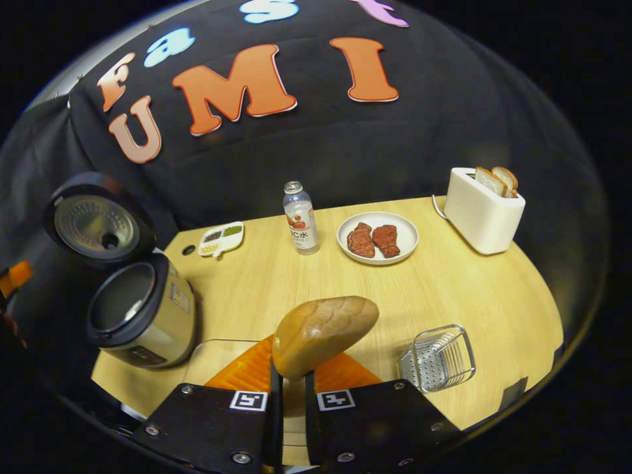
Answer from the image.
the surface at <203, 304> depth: 42.1 centimeters
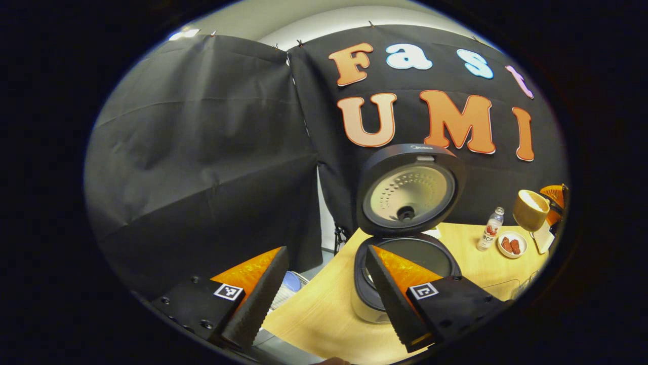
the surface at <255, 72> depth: 62.5 centimeters
